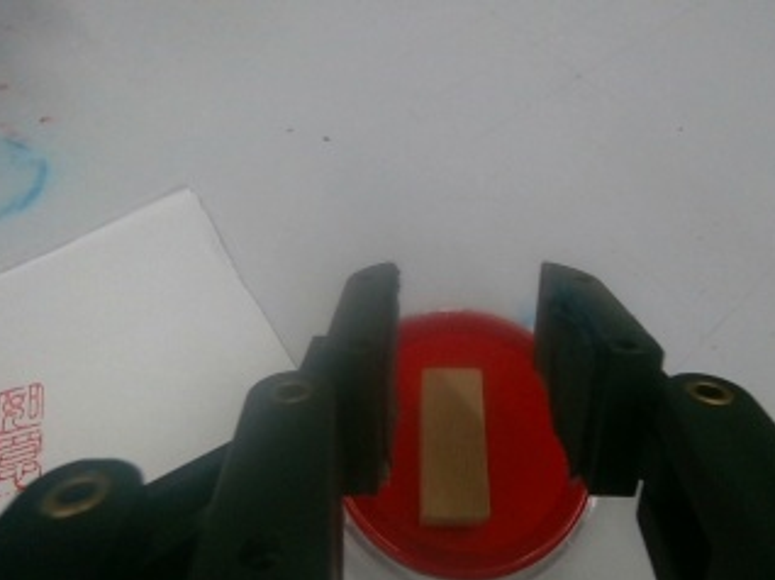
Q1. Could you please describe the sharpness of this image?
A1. Slightly blurry and soft

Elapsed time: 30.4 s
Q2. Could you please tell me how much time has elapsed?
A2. The elapsed time is 30.4 seconds.

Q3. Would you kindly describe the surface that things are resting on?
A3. It is a pale, whitish-grey surface with a few coloured marks and specks.

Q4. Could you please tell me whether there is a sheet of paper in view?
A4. Yes, there is a sheet of paper on the left.

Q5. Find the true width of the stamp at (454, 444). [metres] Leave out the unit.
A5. 0.015

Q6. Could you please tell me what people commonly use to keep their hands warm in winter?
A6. Gloves or mittens

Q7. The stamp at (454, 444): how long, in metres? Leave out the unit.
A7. 0.036

